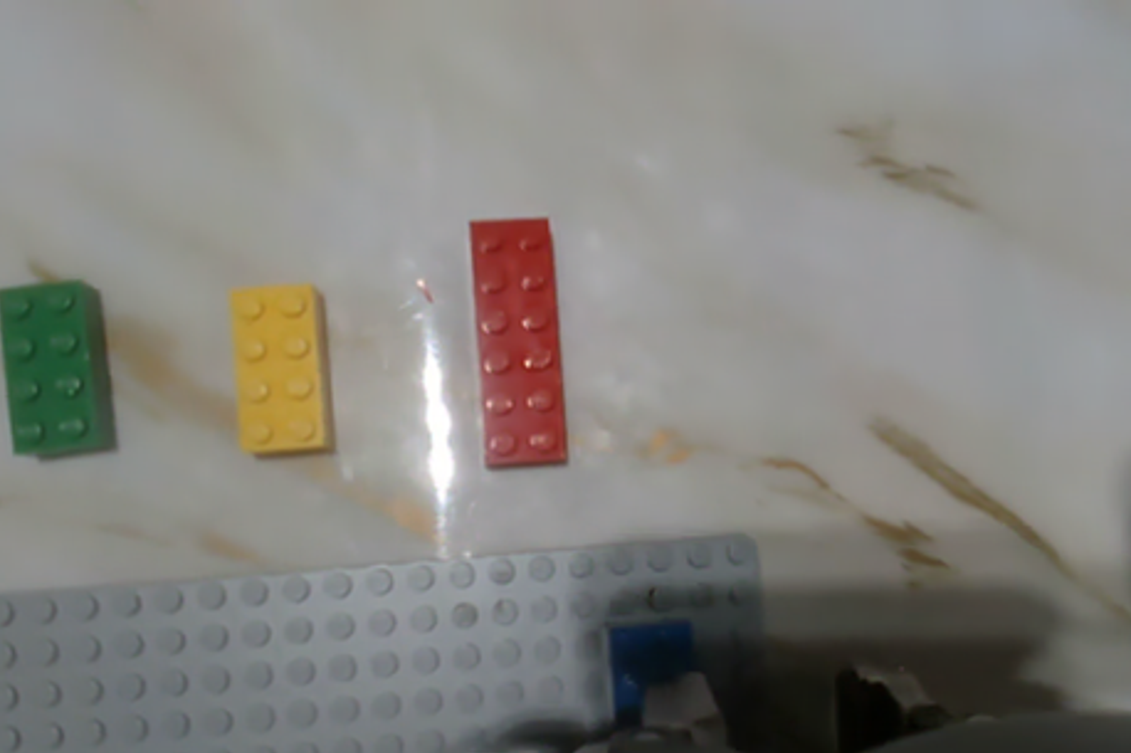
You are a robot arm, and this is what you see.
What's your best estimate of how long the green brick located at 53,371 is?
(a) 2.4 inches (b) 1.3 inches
(b) 1.3 inches
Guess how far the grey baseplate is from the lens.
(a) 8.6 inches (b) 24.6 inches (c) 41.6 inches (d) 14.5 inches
(a) 8.6 inches
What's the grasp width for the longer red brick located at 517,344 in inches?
0.6 inches
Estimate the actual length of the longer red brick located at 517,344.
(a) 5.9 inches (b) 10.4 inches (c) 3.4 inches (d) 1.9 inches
(d) 1.9 inches
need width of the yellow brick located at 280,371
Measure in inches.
0.7 inches
